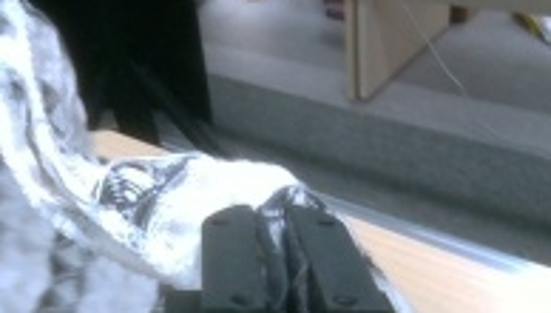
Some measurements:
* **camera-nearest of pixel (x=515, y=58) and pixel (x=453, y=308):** Pixel (x=453, y=308)
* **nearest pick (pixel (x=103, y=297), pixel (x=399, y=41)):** Pixel (x=103, y=297)
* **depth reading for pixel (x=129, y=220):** 142 mm
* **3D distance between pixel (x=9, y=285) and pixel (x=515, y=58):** 2019 mm
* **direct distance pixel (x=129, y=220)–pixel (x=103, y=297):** 20 mm
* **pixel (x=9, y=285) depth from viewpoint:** 133 mm
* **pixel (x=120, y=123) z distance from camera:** 1684 mm
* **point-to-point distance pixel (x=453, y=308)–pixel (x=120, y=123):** 1373 mm
